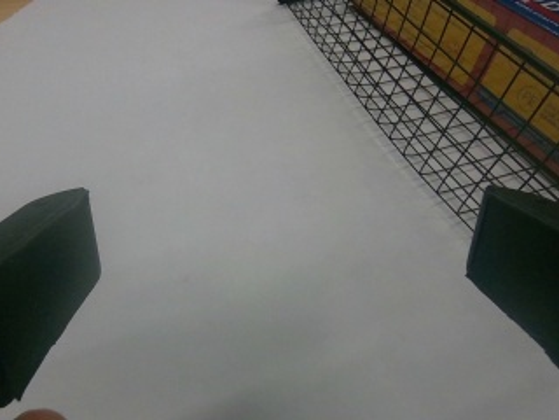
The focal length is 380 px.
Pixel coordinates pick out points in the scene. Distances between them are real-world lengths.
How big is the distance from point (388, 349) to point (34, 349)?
0.116m

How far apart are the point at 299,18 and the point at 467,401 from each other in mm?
276

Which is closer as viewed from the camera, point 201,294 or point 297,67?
point 201,294

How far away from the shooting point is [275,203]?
18.1cm

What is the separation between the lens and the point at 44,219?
0.071 metres

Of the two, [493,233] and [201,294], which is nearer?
[493,233]

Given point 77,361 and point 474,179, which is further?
point 474,179

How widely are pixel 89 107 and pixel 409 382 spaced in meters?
0.215

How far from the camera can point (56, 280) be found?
0.237 ft

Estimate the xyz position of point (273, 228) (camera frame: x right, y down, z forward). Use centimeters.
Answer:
(-0.3, 0.8, 17.1)

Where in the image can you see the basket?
(413, 112)

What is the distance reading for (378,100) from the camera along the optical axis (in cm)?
24.0

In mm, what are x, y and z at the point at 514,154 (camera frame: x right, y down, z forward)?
(129, -30, 215)

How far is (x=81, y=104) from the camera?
21.9cm

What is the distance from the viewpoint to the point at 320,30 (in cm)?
29.6

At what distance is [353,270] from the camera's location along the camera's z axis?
161mm

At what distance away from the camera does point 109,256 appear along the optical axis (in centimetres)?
15.5

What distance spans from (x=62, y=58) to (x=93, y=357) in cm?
21.4
